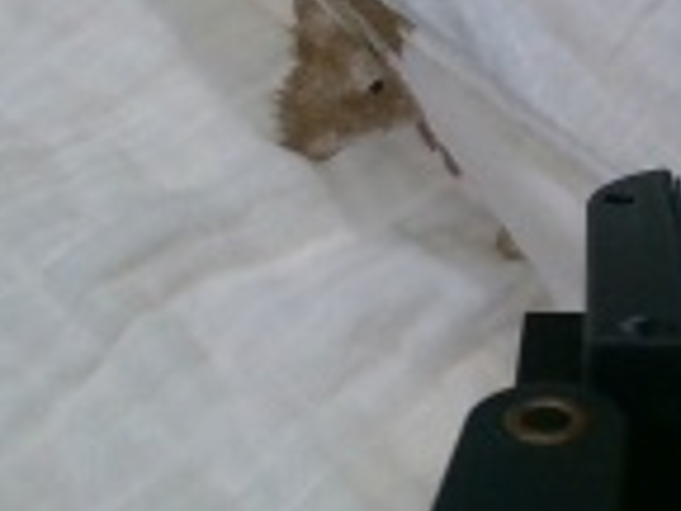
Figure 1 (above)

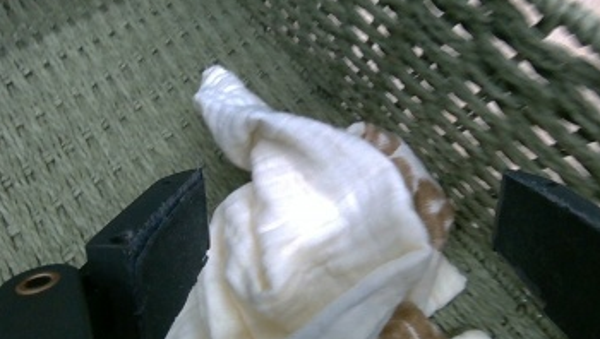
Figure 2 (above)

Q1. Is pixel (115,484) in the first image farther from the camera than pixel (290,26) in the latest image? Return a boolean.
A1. False

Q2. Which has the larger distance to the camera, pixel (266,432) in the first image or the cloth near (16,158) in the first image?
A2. The cloth near (16,158) in the first image

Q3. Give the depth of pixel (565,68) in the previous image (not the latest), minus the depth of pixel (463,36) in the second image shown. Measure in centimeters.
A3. 4.4 cm

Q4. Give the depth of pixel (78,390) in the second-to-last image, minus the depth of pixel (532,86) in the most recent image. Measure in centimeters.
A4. 5.9 cm

